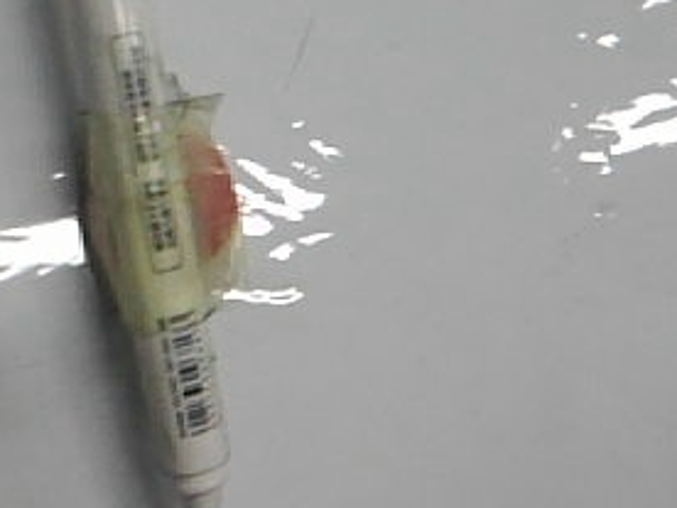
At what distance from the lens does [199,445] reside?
0.23m

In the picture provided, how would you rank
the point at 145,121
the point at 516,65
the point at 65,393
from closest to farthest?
the point at 145,121, the point at 65,393, the point at 516,65

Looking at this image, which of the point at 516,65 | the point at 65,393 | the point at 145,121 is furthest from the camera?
the point at 516,65

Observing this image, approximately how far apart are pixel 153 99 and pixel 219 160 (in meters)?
0.03

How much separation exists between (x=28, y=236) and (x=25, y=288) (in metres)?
0.01

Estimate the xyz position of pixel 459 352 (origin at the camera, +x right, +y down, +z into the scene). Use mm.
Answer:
(26, 22, 271)

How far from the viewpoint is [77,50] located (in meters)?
0.22

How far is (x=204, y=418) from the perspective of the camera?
0.23 m

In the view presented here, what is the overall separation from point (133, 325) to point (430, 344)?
0.07 metres

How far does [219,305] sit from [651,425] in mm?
109

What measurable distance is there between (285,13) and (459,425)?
0.10 m

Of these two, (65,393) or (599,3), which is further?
(599,3)

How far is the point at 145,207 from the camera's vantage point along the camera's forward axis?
0.721 ft

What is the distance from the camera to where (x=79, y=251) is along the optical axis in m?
0.24

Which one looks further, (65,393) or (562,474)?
(562,474)

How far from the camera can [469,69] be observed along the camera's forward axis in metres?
0.27

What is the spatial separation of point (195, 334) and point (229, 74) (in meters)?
0.06

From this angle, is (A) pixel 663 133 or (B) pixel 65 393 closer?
(B) pixel 65 393

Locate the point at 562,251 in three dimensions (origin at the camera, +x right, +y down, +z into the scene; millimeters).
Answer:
(50, -1, 279)

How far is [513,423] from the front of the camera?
27.8 cm

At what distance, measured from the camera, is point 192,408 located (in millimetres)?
228

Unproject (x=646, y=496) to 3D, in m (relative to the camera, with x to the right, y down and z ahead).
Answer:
(0.071, 0.056, 0.293)

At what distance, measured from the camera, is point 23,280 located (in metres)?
0.23
